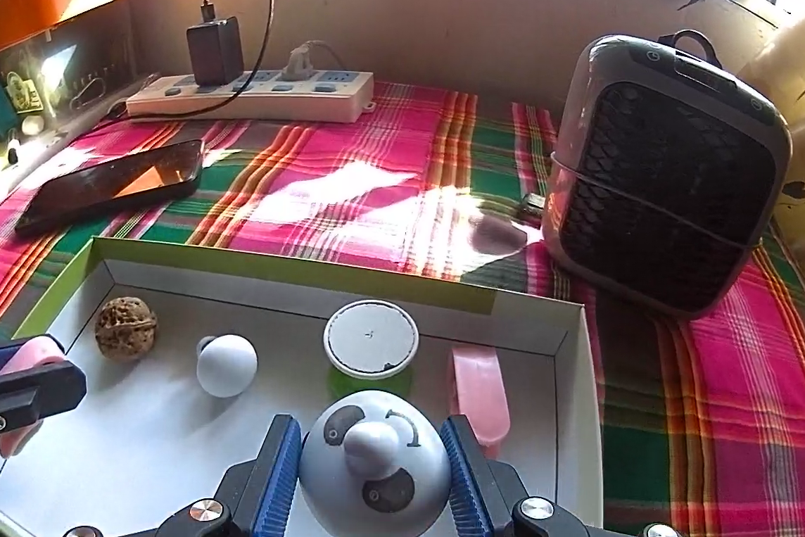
[request] If the grey heater slides left in the image, does the sideways gap between it and the white knob get smaller?
[reply] yes
[request] In a photo editor, should I drag the walnut right or left to bring it horizontally closer to the grey heater?
[reply] right
[request] If you spun the picture half a turn, which of the white-topped green-based cap at (370,340) or the grey panda-faced ball would sit lower in the frame?
[reply] the white-topped green-based cap
[request] Asked which side of the grey panda-faced ball the black phone is on, which answer would be the truth, left or right?
[reply] left
[request] Facing the camera, which way do I nudge the charger so it gets nearer the white-topped green-based cap at (370,340), my right or left?
[reply] left
[request] Does a push to the left in the image carry the pink clip toward or away from the black phone?
[reply] toward
